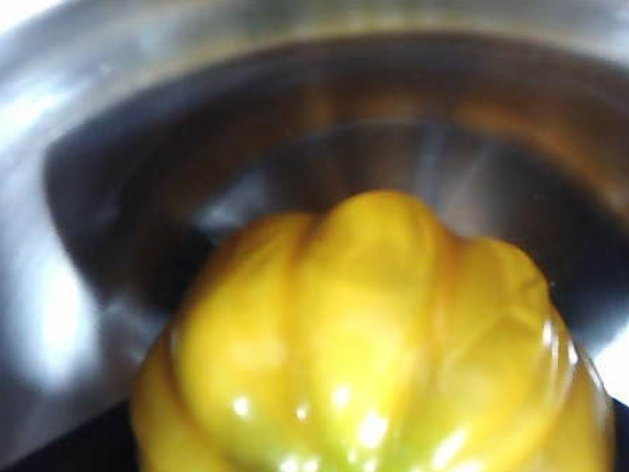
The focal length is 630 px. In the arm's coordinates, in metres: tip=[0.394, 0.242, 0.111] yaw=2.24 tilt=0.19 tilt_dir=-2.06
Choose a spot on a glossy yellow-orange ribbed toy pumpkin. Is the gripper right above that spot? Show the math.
Glossy yellow-orange ribbed toy pumpkin: at (374, 400)
Going straight down, the gripper lands at: (375, 407)
Gap right in the picture ≈ 0.002 m
Gap up in the picture ≈ 0.022 m
Picture right, in the arm's axes = (cos(yaw), sin(yaw)) = (cos(2.24), sin(2.24)) = (-0.620, 0.784)
Picture up, in the arm's axes = (-sin(yaw), cos(yaw)) = (-0.784, -0.620)
Move = gap right × picture right + gap up × picture up = 0.002 × (-0.620, 0.784) + 0.022 × (-0.784, -0.620) = (-0.018, -0.012) m
New position = tip + move = (0.394, 0.242) + (-0.018, -0.012) = (0.376, 0.230) m
Length of the move = √((-0.018)² + (-0.012)²) = 0.022 m
Lined up (within 0.02 m)? 0.022 ≥ 0.02, so no
